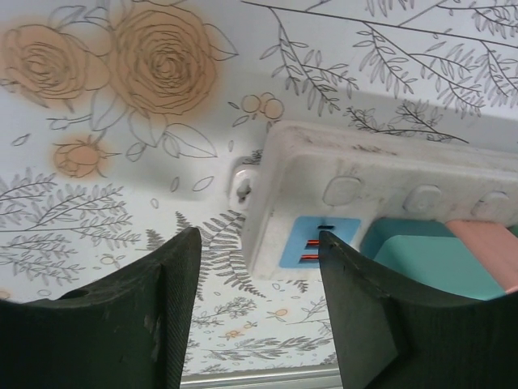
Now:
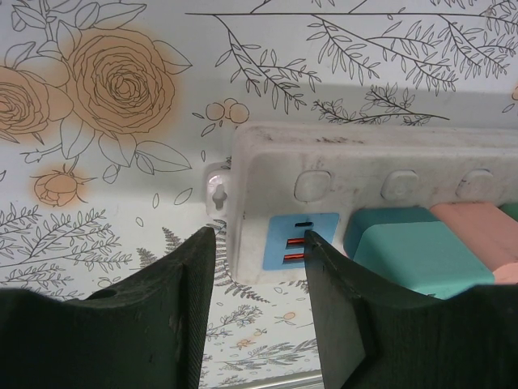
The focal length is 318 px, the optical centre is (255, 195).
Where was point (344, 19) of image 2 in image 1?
[392, 32]
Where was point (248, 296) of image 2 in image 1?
[246, 289]
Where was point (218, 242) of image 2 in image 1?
[226, 234]
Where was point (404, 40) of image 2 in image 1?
[443, 60]
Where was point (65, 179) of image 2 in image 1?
[88, 151]
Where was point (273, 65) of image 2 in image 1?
[317, 66]
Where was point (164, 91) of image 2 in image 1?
[205, 76]
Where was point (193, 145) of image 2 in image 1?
[222, 134]
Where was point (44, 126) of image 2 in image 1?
[77, 94]
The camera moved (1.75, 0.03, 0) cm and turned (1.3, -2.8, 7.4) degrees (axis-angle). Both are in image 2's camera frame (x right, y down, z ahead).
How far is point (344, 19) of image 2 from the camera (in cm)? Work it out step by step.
Match in image 1: (392, 32)
Lens distortion: small
With the camera's turn undone = (392, 32) rotated by (-1.3, 2.8, -7.4) degrees = (387, 20)
Parallax in x = 387 - 344 = 43 px
Pixels from centre = 387 - 255 = 132 px
Depth = (focal length * move right - pixels from centre * move ahead) / parallax = (318 * 1.75 - 132 * 0) / 43 = (556.5 - 0) / 43 = 556.5 / 43 = 12.9 cm
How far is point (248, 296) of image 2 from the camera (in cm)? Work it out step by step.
Match in image 1: (246, 289)
Lens distortion: small
With the camera's turn undone = (246, 289) rotated by (-1.3, 2.8, -7.4) degrees = (274, 296)
Parallax in x = 274 - 248 = 26 px
Pixels from centre = 274 - 255 = 19 px
Depth = (focal length * move right - pixels from centre * move ahead) / parallax = (318 * 1.75 - 19 * 0) / 26 = (556.5 - 0) / 26 = 556.5 / 26 = 21.4 cm
